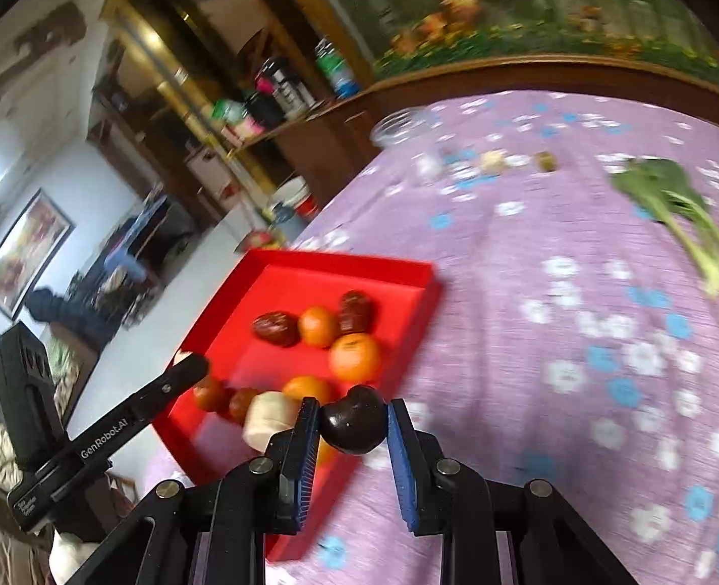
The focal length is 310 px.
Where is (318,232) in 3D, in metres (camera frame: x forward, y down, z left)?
(0.396, -0.079, 0.053)

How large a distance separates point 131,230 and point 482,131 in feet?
11.972

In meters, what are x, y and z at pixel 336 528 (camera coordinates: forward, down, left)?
(0.154, 0.148, 0.013)

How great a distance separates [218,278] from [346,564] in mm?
2520

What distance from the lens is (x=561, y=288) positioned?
0.647 ft

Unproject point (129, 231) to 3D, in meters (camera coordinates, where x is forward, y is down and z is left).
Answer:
(2.800, -0.786, 2.609)

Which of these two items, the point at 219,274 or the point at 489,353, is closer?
the point at 489,353

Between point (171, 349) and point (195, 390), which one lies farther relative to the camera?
point (171, 349)

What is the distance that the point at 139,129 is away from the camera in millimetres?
2462

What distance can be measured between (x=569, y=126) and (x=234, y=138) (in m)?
1.910

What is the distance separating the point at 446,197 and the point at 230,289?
0.882ft

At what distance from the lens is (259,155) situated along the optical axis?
6.249 feet

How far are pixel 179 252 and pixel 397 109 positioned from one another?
339.6cm

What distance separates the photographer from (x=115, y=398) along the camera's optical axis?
202.4 cm

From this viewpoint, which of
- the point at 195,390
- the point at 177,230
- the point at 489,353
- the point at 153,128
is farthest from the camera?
the point at 177,230

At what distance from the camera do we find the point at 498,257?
0.243 meters

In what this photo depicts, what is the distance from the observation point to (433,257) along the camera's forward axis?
278 millimetres

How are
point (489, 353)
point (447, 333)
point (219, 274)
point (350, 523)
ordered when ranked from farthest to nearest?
point (219, 274), point (447, 333), point (489, 353), point (350, 523)

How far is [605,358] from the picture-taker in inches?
5.87

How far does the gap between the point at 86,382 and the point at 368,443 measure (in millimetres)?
4397

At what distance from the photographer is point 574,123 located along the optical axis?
0.329 metres

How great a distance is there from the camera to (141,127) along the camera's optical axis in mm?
2481
